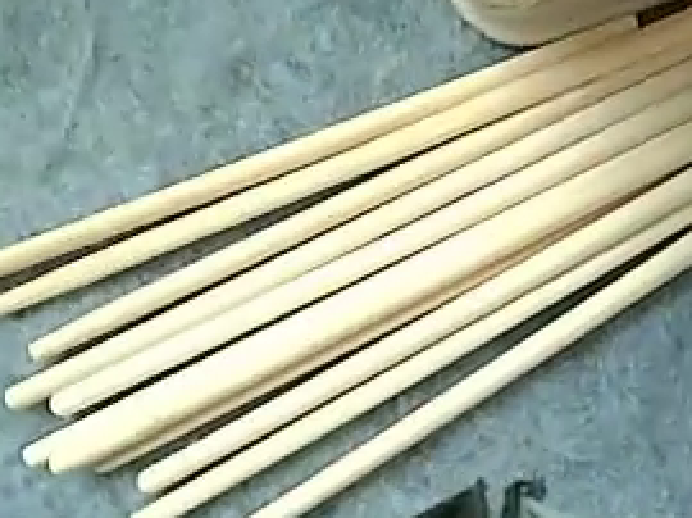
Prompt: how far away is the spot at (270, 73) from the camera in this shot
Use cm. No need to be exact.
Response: Depth: 26cm.

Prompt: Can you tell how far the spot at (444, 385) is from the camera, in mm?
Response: It's 246mm away.

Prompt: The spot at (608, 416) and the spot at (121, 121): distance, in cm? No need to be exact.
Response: Approximately 12cm.

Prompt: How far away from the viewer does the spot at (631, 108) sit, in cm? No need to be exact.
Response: It's roughly 23cm from the lens.

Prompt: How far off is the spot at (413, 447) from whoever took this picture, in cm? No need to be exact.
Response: Estimated at 25cm.

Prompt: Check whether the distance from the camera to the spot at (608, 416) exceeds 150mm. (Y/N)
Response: Y

